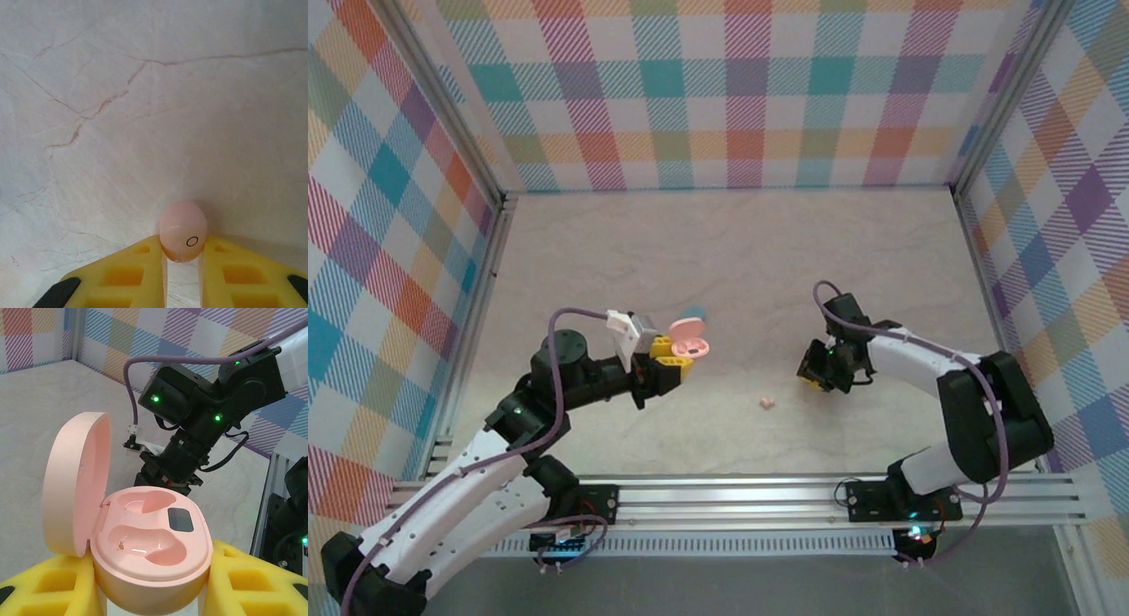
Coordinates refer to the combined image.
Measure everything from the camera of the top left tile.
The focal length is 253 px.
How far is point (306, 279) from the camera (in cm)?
6.1
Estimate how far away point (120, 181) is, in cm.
10.2
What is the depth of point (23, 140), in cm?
11.8
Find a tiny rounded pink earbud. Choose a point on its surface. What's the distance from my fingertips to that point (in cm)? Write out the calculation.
Where the fingertips would meet: pixel (182, 249), depth ≈ 9.3 cm
Tiny rounded pink earbud: pixel (183, 230), depth ≈ 7.9 cm
Ahead = object depth − fingertip depth = 7.9 − 9.3 = -1.4 cm
Right of the fingertips ≈ 0.0 cm
Down from the fingertips ≈ -1.2 cm
Total distance = √(ahead² + right² + down²) = √((-1.4)² + 0.0² + (-1.2)²) = 1.8 cm
